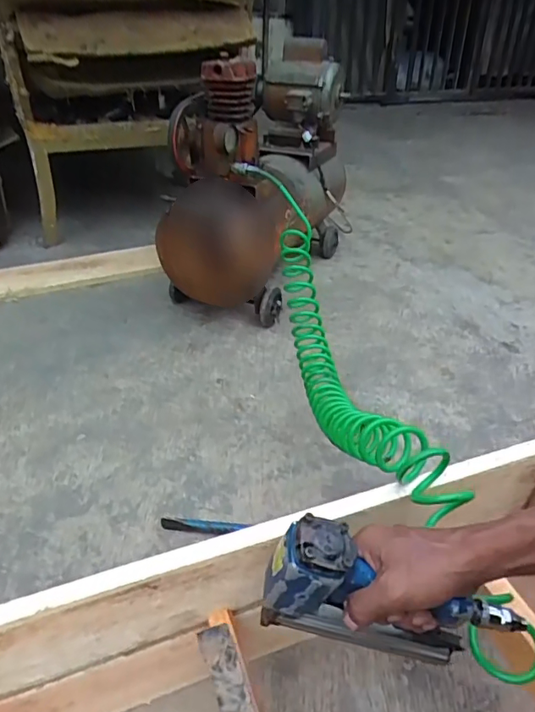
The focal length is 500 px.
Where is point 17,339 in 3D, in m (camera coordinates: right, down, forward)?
(-0.554, -0.037, 1.119)

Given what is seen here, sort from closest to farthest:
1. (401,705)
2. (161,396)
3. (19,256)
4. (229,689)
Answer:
(229,689) < (401,705) < (161,396) < (19,256)

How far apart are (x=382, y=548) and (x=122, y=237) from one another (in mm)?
1297

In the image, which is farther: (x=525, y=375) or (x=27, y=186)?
(x=27, y=186)

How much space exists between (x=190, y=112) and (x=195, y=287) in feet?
1.204

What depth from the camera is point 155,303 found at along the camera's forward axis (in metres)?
1.252

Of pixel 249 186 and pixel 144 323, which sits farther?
pixel 144 323

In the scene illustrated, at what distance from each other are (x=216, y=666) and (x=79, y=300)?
975mm

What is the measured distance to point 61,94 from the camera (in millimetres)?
1258

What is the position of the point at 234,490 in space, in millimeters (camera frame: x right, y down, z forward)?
(-53, 216, 807)

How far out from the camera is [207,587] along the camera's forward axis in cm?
48.6

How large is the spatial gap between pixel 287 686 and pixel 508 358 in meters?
0.866

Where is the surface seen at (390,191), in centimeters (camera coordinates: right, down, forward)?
(52.1, -69.6, 213.4)

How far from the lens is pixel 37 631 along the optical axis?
1.420ft

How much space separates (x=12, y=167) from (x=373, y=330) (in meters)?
1.110

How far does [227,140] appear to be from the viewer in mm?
942

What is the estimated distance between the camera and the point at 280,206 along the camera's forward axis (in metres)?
1.102

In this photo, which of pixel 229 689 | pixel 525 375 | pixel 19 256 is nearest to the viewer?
pixel 229 689

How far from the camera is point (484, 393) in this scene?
1051 millimetres

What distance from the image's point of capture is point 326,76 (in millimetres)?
1137

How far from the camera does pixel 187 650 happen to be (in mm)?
536

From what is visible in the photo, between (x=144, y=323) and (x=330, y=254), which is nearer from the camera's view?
(x=144, y=323)

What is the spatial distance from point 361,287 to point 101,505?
0.881 meters
